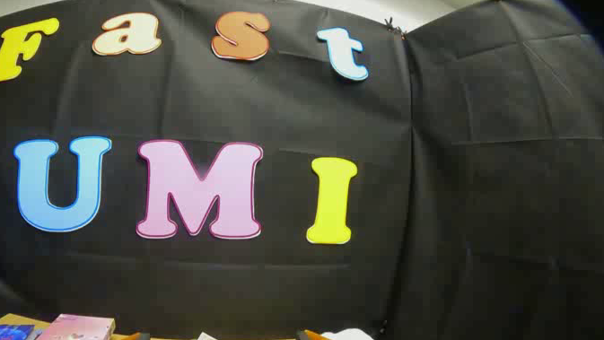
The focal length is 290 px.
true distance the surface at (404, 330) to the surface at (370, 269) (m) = 0.32
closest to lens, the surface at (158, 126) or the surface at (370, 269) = surface at (158, 126)
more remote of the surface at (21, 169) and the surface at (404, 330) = surface at (404, 330)
